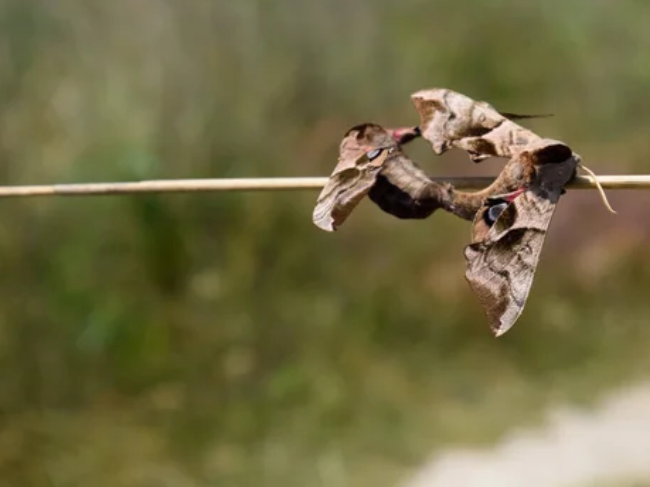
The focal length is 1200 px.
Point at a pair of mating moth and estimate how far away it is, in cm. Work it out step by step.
Pixel: (486, 207)
Edges: (344, 136), (611, 210)
Apparent span = √((611 - 344)² + (210 - 136)²) = 277 px
True span ≈ 7.0 cm
Depth = focal length · true span / apparent span = 1200 · 7.0 / 277 = 30.3 cm
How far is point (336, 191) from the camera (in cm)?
31.4
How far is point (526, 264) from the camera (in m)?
0.29
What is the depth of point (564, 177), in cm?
29.9
